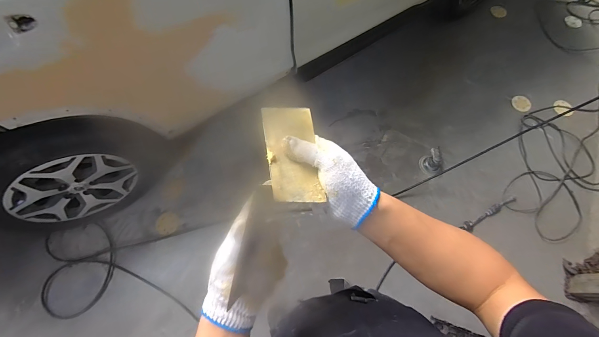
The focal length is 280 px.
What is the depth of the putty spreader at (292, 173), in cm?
35.5
